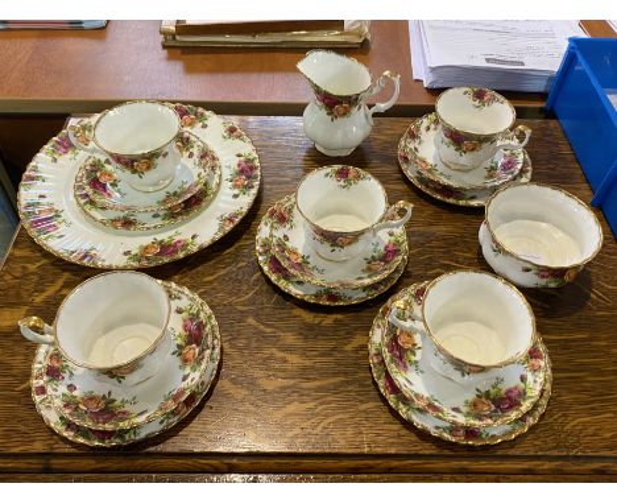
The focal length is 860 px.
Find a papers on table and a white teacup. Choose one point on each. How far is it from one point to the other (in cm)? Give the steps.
Papers on table: pixel (489, 53), depth ≈ 103.4 cm
White teacup: pixel (110, 326), depth ≈ 72.8 cm
Difference in the image plane ≈ 49.0 cm
Depth difference = 103.4 - 72.8 = 30.6 cm
Total distance = sqrt(difference in the image plane^2 + depth difference^2) = sqrt(49.0^2 + 30.6^2) = 57.8 cm
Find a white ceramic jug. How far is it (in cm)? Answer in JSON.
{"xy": [342, 100], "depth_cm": 83.3}
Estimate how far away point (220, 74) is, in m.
1.06
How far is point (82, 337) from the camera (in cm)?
70.8
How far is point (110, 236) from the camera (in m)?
0.81
